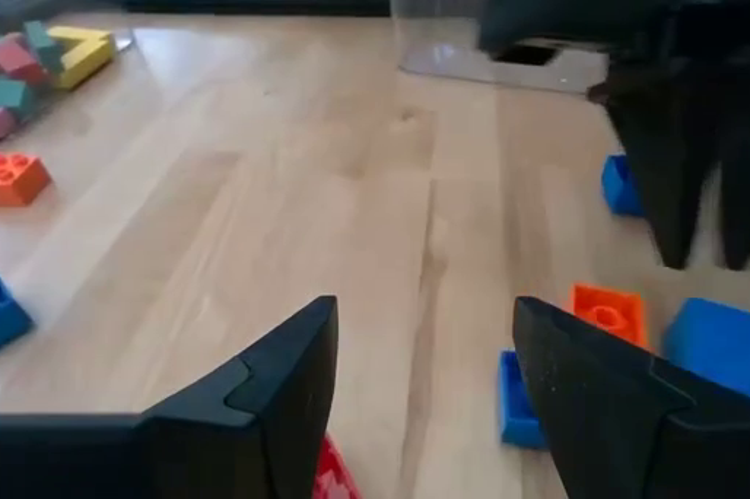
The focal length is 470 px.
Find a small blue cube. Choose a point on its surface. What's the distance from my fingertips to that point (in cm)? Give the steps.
Where the fingertips would meet: pixel (422, 323), depth ≈ 11.0 cm
Small blue cube: pixel (523, 434), depth ≈ 18.4 cm
Forward = object depth - fingertip depth = 18.4 - 11.0 = 7.4 cm
Right of the fingertips ≈ 4.6 cm
Down from the fingertips ≈ 5.7 cm
Straight-line distance = √(forward² + right² + down²) = √(7.4² + 4.6² + 5.7²) = 10.4 cm
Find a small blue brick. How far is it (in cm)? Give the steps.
Position in the image: (619, 191)
Edge pixels: (608, 157), (627, 215)
Apparent size = √((627 - 608)² + (215 - 157)²) = 61 px
Real size ≈ 3.8 cm
Distance = focal length · real size / apparent size = 470 · 3.8 / 61 = 29.3 cm
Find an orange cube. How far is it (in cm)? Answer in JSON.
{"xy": [10, 180], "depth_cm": 30.4}
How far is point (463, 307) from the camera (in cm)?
24.4
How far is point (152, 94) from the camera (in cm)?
42.3
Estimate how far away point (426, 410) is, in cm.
20.5
